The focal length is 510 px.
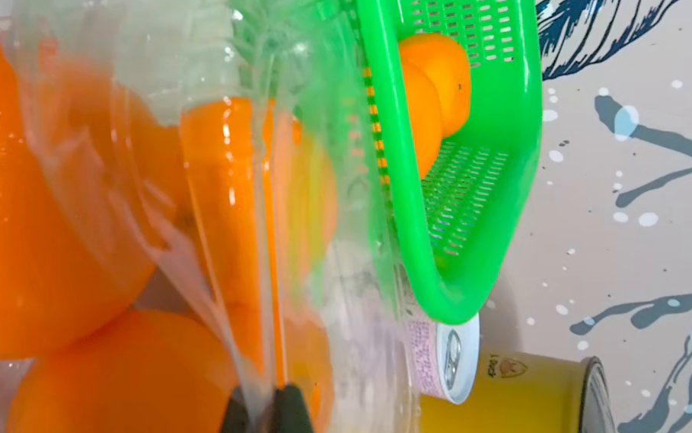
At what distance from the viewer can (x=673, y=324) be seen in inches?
21.87

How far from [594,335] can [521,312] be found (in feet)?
0.223

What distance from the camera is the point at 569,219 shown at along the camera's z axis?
1.809 feet

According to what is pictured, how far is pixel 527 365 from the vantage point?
42.6 cm

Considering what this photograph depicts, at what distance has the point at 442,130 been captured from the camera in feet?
1.240

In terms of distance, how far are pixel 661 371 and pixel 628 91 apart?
0.265 m

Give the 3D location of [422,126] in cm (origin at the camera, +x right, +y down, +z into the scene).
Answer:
(4.4, -5.2, 31.5)

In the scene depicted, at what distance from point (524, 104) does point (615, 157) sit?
0.452 ft

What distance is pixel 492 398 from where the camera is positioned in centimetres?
40.4

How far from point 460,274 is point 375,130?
9.9cm

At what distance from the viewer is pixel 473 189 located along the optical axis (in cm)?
35.1

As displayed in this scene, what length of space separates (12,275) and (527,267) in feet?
1.817

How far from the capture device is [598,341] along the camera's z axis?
0.597 m

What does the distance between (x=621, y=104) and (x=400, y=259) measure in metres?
0.329

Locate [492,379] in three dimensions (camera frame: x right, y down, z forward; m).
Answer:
(0.102, 0.105, 0.419)

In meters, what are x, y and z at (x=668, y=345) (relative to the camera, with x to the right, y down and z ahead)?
(0.297, 0.105, 0.567)

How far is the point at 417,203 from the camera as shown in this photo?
242 mm

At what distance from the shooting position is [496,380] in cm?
41.6
